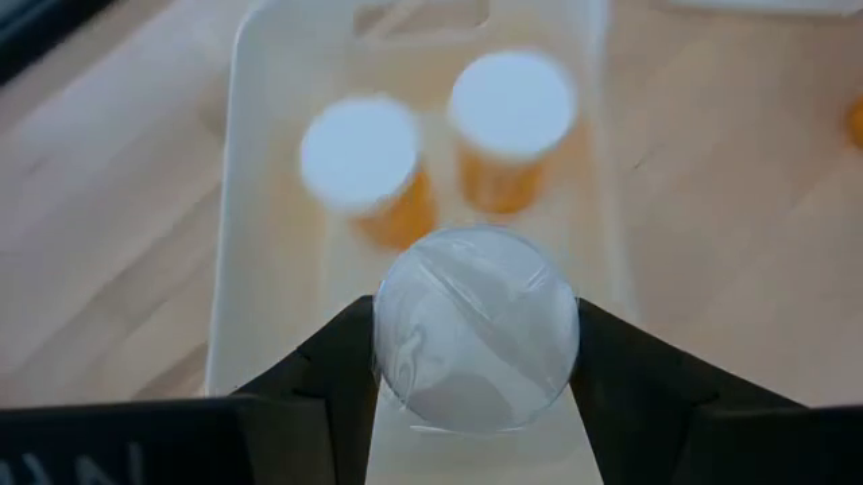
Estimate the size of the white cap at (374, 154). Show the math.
True size ≈ 4.3 cm
Endpoints: (301, 154), (418, 154)
Size in pixels = 418 - 301 = 117 px
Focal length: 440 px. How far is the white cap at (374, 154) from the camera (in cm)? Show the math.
Distance from the camera = focal length × true size / size in pixels = 440 × 4.3 / 117 = 16.2 cm
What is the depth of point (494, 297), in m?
0.093
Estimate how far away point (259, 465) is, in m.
0.048
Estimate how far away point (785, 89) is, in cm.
22.7
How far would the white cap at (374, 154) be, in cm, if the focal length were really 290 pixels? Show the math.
Distance from the camera = focal length × true size / size in pixels = 290 × 4.3 / 117 = 10.7 cm
